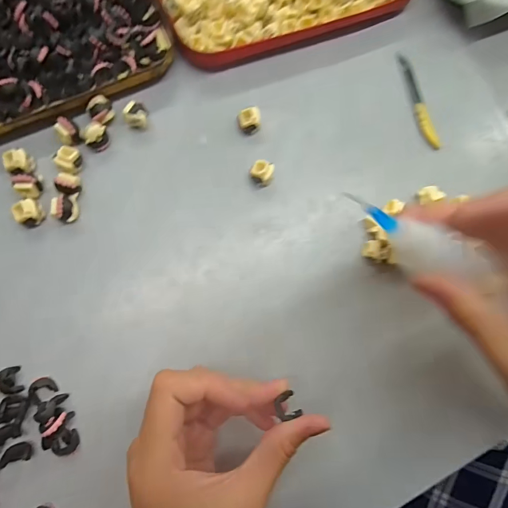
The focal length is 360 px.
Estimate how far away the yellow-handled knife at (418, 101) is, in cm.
27.8
